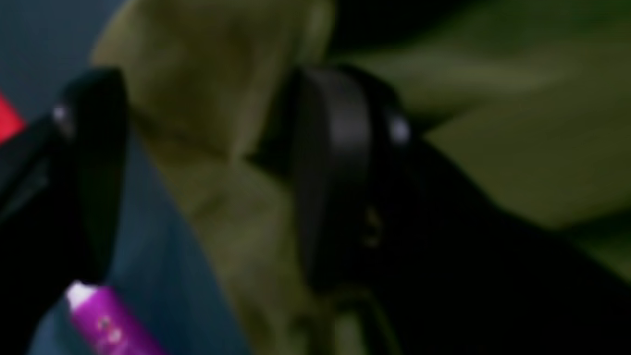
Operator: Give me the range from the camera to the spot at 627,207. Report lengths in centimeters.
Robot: 12.0cm
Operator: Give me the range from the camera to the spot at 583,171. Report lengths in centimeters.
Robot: 11.8cm
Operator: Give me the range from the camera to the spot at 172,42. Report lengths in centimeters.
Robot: 12.4cm
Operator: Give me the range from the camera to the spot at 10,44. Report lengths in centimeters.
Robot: 15.6cm
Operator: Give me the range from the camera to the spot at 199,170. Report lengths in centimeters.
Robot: 13.4cm
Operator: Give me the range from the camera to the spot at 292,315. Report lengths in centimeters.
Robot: 12.9cm
